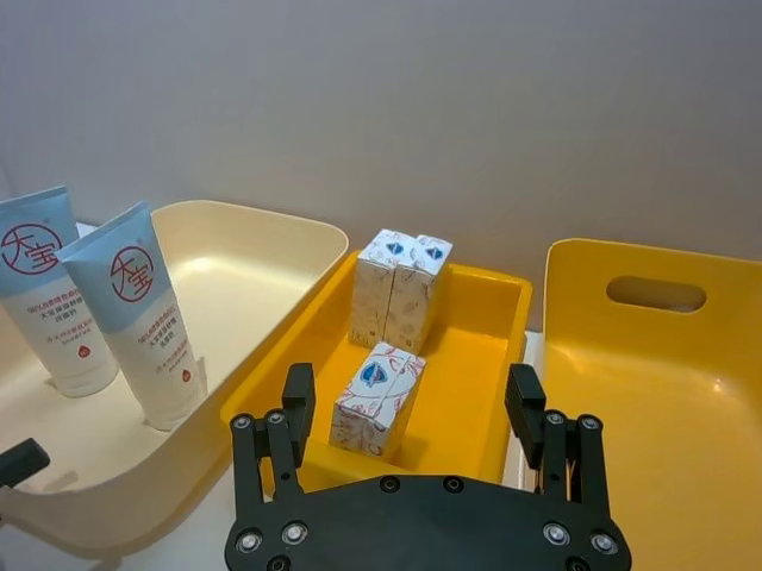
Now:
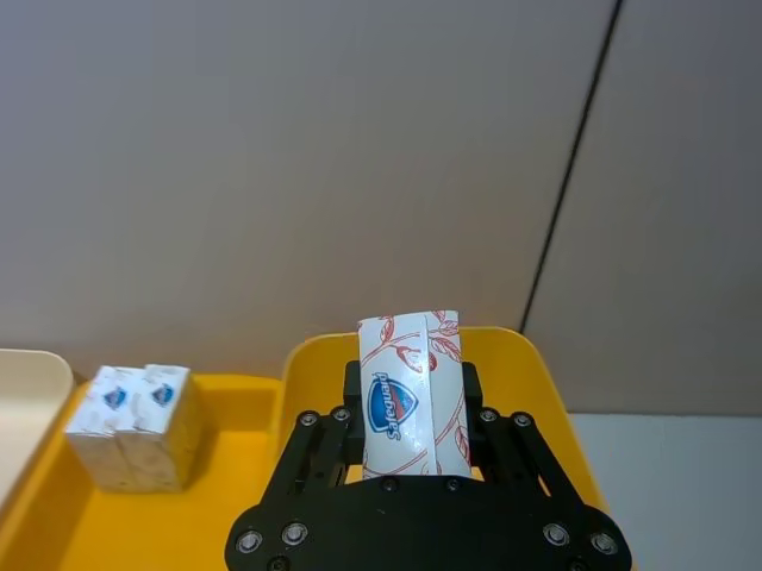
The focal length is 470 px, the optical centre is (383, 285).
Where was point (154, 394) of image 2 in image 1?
[427, 251]
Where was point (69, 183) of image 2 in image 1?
[419, 60]
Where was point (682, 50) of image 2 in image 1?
out of view
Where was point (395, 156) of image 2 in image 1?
[724, 45]
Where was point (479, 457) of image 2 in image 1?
on the gripper
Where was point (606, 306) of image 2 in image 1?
out of view
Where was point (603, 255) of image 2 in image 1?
out of view
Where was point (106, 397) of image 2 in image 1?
[388, 246]
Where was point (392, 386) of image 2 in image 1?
out of view
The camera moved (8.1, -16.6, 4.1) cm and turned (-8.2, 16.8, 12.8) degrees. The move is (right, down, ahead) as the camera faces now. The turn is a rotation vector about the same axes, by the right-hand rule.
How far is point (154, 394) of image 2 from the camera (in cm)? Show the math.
In image 1: (427, 251)
Lens distortion: small
Without the rotation = (427, 251) rotated by (8.2, -16.8, -12.8) degrees = (271, 187)
Shift in y = 187 - 394 = -207 px
Pixels from centre = 187 - 285 = -98 px
Depth = (focal length * move down - pixels from centre * move ahead) / shift = (470 * (-16.6) - (-98) * 4.1) / (-207) = (-7802 - (-401.8)) / (-207) = -7400.2 / (-207) = 35.7 cm
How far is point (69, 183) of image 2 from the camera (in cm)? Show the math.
In image 1: (419, 60)
Lens distortion: small
Without the rotation = (419, 60) rotated by (8.2, -16.8, -12.8) degrees = (211, -27)
Shift in y = -27 - 183 = -210 px
Pixels from centre = -27 - 285 = -312 px
Depth = (focal length * move down - pixels from centre * move ahead) / shift = (470 * (-16.6) - (-312) * 4.1) / (-210) = (-7802 - (-1279.2)) / (-210) = -6522.8 / (-210) = 31.1 cm
